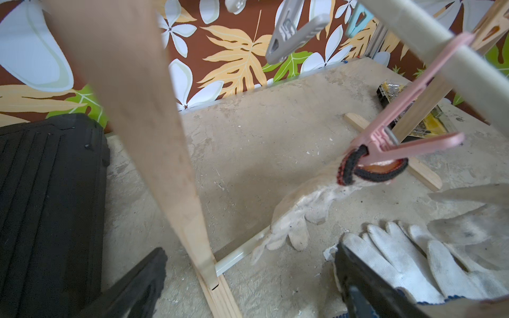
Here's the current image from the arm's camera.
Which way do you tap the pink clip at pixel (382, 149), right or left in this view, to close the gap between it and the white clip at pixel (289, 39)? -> Left
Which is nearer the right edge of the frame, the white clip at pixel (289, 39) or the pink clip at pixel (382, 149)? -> The pink clip
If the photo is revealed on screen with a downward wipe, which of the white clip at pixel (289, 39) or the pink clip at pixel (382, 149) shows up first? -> The white clip
